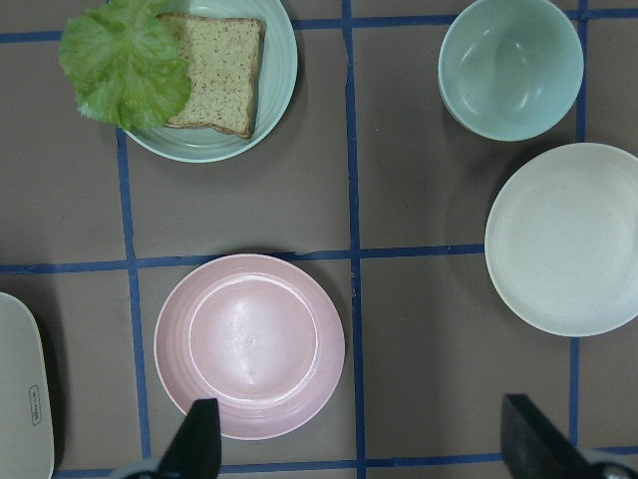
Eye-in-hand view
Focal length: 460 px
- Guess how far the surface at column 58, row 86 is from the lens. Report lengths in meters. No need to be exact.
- I'd estimate 0.48 m.
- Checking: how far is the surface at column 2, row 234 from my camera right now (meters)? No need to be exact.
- The camera is 0.50 m from the surface at column 2, row 234.
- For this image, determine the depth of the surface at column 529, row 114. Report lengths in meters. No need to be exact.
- About 0.47 m.
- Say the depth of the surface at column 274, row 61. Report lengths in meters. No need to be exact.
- The surface at column 274, row 61 sits about 0.47 m away.
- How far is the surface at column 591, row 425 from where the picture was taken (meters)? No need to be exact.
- 0.52 m or so.
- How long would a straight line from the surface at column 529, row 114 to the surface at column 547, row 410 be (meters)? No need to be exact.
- Estimated: 0.33 m.
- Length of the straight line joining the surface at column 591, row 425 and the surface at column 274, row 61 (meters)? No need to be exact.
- Roughly 0.53 m in a straight line.
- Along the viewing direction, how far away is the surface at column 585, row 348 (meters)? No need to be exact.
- About 0.52 m from the camera.
